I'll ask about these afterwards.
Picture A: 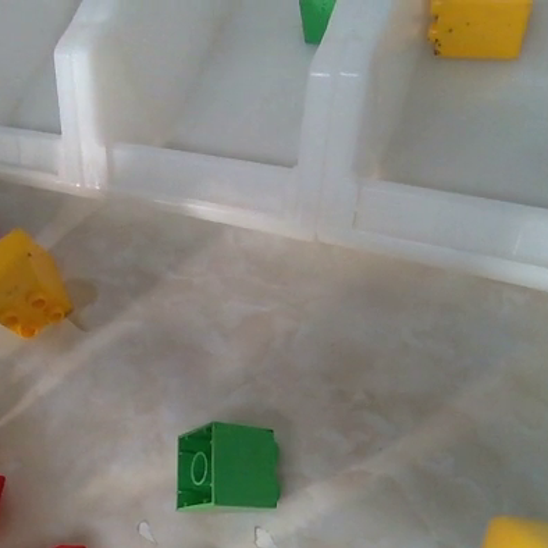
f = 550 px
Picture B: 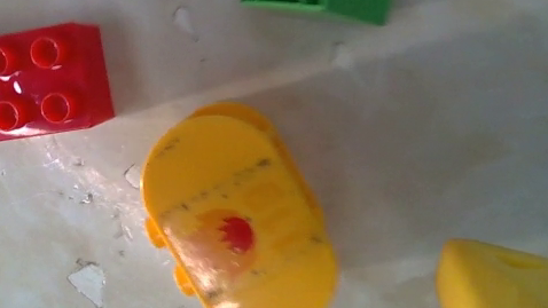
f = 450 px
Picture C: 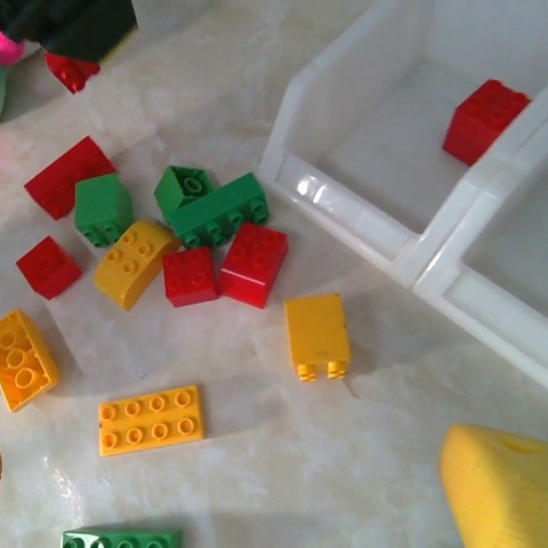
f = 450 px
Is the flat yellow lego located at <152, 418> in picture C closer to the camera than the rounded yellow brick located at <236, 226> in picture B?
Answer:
No.
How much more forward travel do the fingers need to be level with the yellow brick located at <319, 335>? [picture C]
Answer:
14 cm.
